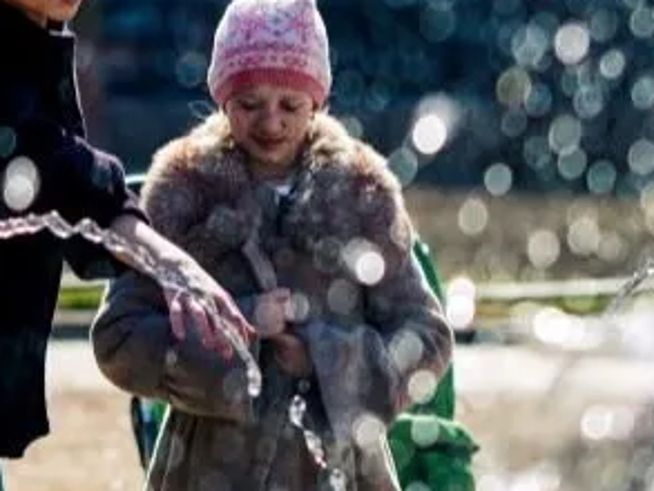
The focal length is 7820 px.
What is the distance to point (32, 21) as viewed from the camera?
1143 centimetres

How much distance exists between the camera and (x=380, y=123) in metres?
38.0

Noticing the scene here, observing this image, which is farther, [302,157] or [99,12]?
[99,12]

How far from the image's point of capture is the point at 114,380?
11.5m

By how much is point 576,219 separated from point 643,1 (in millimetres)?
13363

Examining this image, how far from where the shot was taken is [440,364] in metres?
11.8

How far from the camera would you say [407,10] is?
46151 mm

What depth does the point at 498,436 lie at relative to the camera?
19.0 m

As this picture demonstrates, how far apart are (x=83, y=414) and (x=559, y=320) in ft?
12.9

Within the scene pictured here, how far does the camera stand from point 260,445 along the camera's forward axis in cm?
1167

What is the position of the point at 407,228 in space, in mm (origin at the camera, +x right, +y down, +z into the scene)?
(123, -26, 11953)

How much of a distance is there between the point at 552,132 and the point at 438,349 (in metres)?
27.3

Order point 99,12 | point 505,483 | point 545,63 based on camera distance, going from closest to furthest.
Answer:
point 505,483
point 99,12
point 545,63

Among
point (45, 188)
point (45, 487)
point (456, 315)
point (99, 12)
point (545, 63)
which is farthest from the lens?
point (545, 63)

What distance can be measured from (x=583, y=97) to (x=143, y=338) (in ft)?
99.1

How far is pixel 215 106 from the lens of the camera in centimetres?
1283

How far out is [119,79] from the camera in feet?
134

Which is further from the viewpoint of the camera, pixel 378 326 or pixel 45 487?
pixel 45 487

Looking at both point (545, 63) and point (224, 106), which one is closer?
point (224, 106)

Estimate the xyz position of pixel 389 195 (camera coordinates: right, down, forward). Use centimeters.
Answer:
(10, -8, 1190)

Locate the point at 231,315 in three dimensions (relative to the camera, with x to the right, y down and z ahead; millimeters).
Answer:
(-136, 100, 11072)

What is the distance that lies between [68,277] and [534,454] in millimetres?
12764

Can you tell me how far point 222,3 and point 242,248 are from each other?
30087 millimetres
